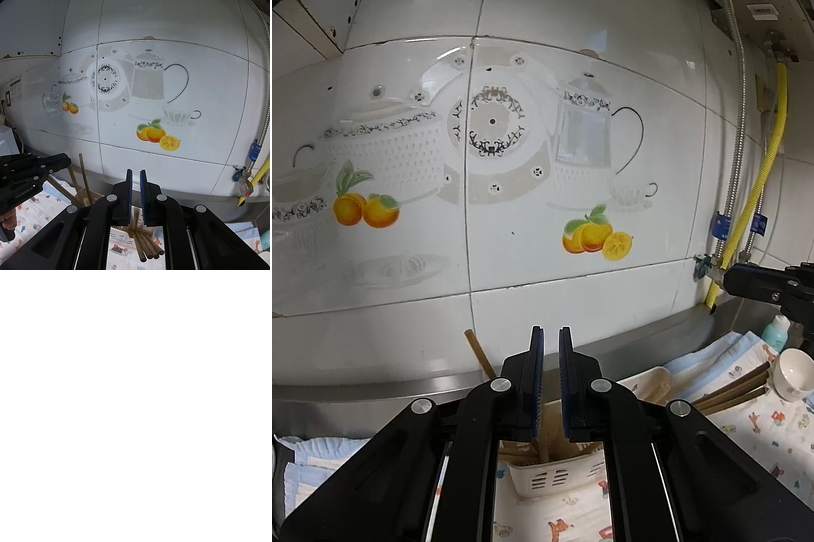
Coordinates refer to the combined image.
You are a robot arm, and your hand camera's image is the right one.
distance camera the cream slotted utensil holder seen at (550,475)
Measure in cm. 18.4cm
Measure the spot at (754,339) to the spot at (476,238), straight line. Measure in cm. 57.6cm
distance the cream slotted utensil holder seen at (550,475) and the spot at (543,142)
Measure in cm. 31.2cm
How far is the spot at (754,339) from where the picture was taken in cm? 40.3cm
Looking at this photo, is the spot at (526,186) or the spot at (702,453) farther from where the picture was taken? the spot at (526,186)
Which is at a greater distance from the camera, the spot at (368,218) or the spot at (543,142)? the spot at (543,142)
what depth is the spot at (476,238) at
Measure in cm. 23.3cm
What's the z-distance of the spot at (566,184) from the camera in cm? 24.6cm
